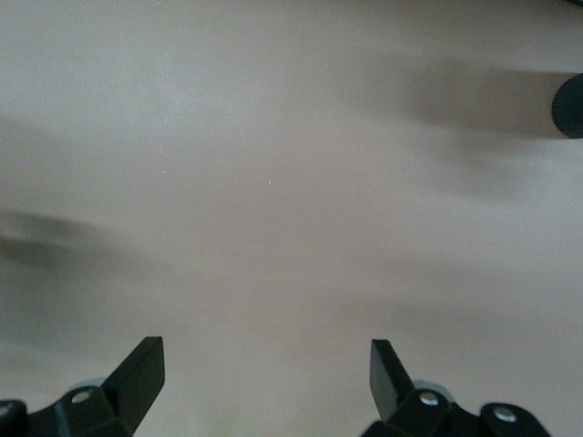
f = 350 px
3D distance between the spot at pixel (430,311) and the spot at pixel (272,332) = 26.7 cm
the spot at pixel (430,311) camera depth = 58.3 cm
the spot at pixel (51,127) range from camera = 56.9 cm
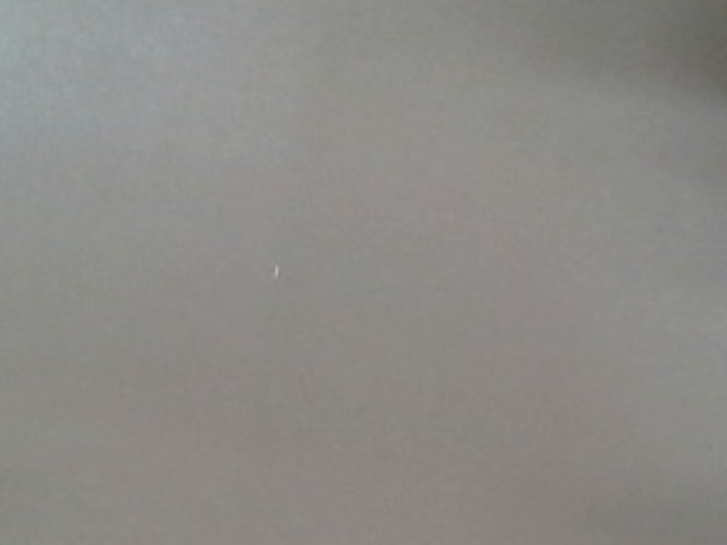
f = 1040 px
3D distance between the spot at pixel (626,295) and the spot at pixel (380,452) = 15.9 cm
the spot at pixel (514,46) camera depth = 55.5 cm
the spot at pixel (589,321) range from camera = 56.2 cm
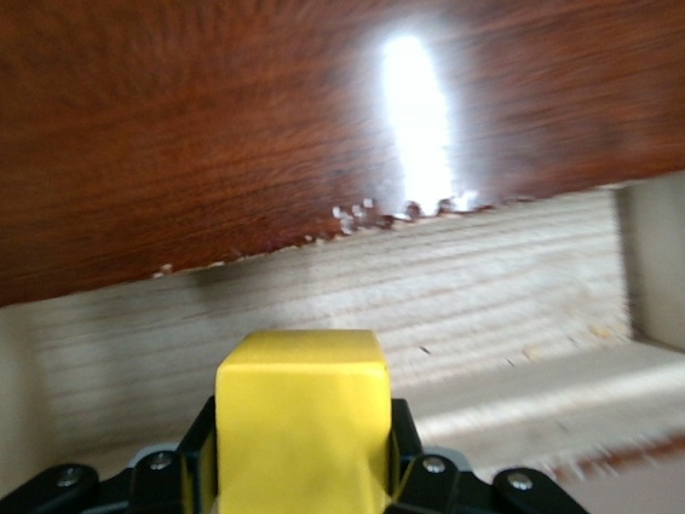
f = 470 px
3D distance between the spot at pixel (27,84) and the spot at pixel (92,211) = 4.1 cm
the spot at pixel (27,84) camera depth = 13.4 cm
the spot at pixel (376,200) range from camera = 14.2 cm
